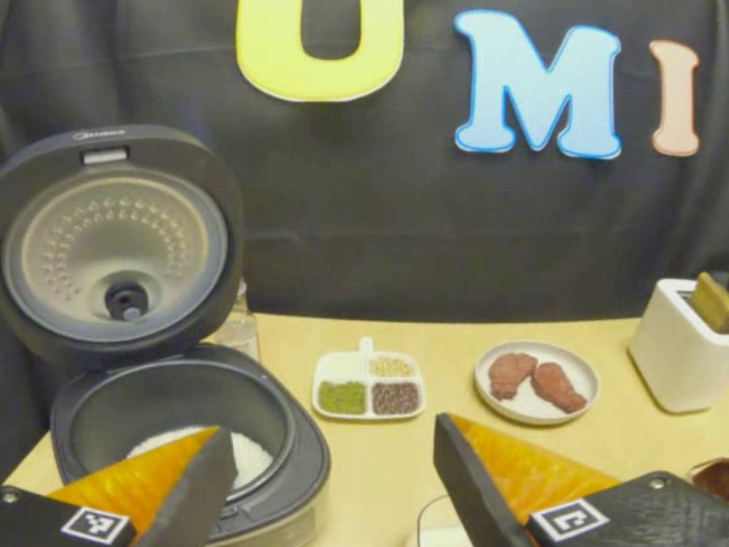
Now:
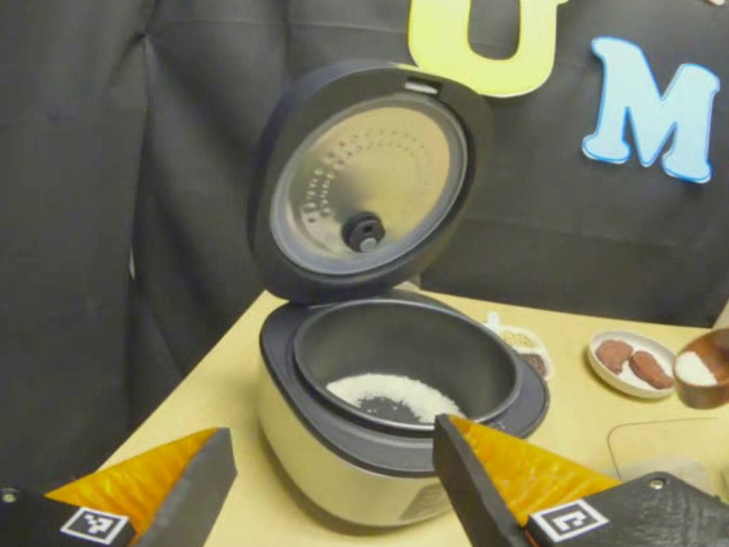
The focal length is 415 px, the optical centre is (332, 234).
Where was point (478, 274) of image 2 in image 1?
[354, 293]
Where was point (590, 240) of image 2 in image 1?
[477, 242]
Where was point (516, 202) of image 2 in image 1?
[381, 213]
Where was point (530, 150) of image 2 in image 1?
[393, 152]
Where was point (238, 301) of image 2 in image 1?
hidden
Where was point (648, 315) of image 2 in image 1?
[569, 312]
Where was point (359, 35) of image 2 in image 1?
[187, 59]
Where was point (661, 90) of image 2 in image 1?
[547, 61]
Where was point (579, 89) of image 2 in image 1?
[445, 74]
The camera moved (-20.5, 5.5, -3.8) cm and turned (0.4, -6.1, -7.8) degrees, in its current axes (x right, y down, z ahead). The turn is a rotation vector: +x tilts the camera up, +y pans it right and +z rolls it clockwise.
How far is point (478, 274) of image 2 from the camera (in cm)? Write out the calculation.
In image 1: (354, 293)
Lens distortion: too large to triangulate
Estimated depth: about 86.7 cm
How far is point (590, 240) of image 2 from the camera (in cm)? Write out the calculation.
In image 1: (477, 242)
Lens distortion: too large to triangulate
Estimated depth: about 79.8 cm
